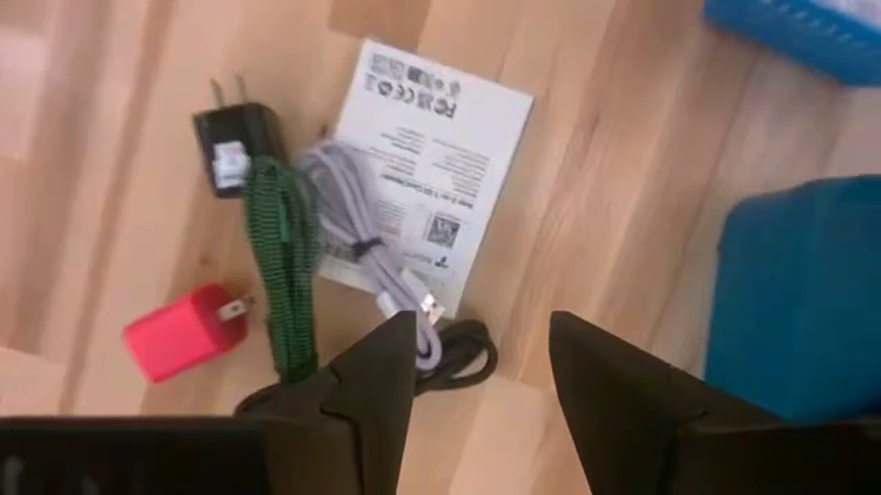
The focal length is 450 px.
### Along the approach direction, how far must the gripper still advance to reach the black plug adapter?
11.0 centimetres

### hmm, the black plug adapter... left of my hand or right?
left

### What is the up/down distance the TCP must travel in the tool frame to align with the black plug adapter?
up 3.6 centimetres

